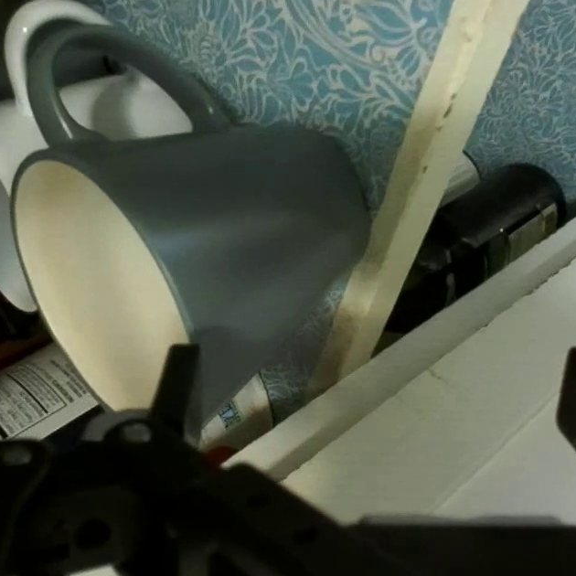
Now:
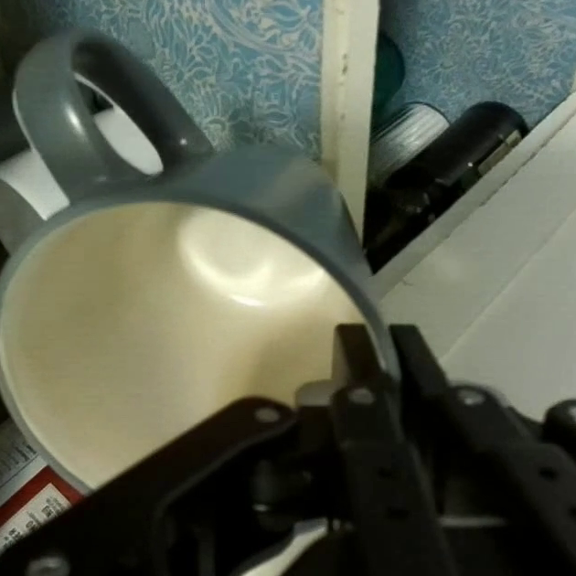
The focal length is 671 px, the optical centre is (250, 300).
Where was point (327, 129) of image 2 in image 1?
[399, 177]
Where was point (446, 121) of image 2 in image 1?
[477, 172]
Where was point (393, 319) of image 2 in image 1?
[410, 416]
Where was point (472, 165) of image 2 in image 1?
[503, 230]
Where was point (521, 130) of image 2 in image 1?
[559, 204]
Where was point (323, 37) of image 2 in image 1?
[432, 63]
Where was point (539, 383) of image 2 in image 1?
hidden
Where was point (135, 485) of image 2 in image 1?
on the gripper
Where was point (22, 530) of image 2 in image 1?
out of view
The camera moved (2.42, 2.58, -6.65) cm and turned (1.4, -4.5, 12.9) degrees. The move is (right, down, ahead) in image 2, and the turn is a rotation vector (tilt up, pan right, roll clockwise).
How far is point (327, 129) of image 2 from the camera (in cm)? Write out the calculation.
Match in image 1: (399, 177)
Lens distortion: small
With the camera's turn undone = (399, 177) rotated by (-1.4, 4.5, -12.9) degrees = (424, 155)
Shift in x = 424 − 327 = 97 px
Pixels from centre = 424 − 250 = 174 px
Depth = (focal length × move right − pixels from centre × move ahead) / shift = (671 × 2.42 − 174 × (-6.65)) / 97 = (1623.82 − (-1157.1)) / 97 = 2780.92 / 97 = 28.7 cm
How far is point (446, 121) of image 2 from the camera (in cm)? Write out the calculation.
Match in image 1: (477, 172)
Lens distortion: small
With the camera's turn undone = (477, 172) rotated by (-1.4, 4.5, -12.9) degrees = (502, 131)
Shift in x = 502 − 446 = 56 px
Pixels from centre = 502 − 250 = 252 px
Depth = (focal length × move right − pixels from centre × move ahead) / shift = (671 × 2.42 − 252 × (-6.65)) / 56 = (1623.82 − (-1675.8)) / 56 = 3299.62 / 56 = 58.9 cm
